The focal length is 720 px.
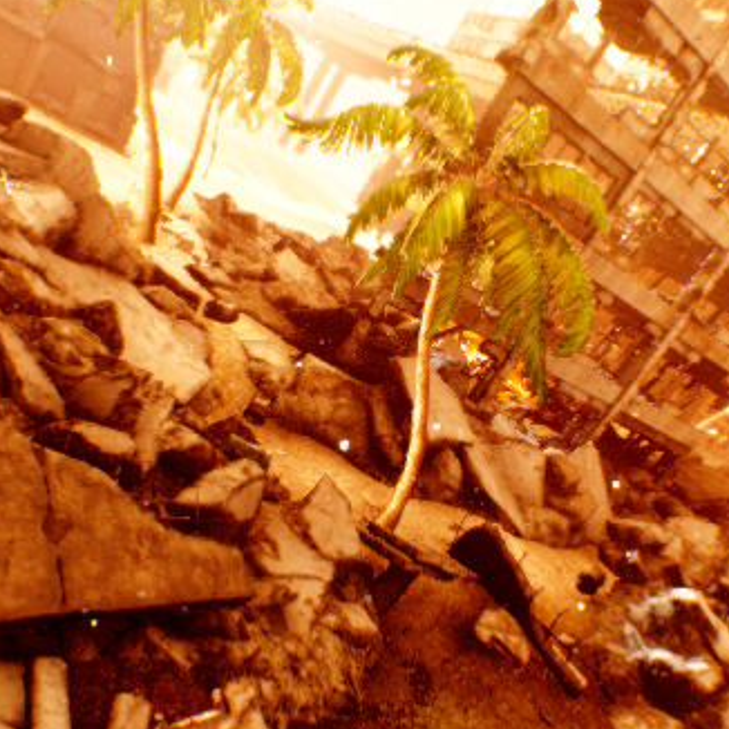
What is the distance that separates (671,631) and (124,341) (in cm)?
1317

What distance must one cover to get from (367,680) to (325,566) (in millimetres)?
1816

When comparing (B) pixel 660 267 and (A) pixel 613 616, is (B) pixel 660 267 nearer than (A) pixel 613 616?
No

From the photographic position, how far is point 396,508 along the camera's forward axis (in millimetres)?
14508

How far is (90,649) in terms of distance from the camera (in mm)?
7446

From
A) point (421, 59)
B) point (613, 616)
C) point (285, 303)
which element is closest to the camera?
point (421, 59)

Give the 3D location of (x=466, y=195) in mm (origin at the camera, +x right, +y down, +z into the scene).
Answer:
(1694, -2766, 11782)

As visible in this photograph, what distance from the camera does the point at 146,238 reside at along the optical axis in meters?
21.0

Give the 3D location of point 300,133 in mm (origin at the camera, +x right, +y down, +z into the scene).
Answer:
(-1049, -3882, 12172)

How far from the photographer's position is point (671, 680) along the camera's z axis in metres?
14.0

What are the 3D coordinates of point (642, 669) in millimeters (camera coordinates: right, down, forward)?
(5811, 6357, 14558)

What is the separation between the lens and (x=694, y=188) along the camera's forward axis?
2072cm

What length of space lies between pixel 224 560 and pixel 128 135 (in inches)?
1269

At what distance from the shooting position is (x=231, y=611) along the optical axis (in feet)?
31.1

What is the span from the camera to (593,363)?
2251 centimetres

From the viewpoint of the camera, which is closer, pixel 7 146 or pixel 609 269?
pixel 7 146

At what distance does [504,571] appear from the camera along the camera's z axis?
13898 millimetres

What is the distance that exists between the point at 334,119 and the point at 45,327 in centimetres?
579

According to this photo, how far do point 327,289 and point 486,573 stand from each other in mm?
13473

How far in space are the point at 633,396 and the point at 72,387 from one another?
18862 millimetres

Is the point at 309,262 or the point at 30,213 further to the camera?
the point at 309,262

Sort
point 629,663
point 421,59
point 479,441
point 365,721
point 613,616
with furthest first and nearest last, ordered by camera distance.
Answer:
point 479,441 > point 613,616 > point 629,663 > point 421,59 > point 365,721

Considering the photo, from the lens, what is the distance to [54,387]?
9.91 metres
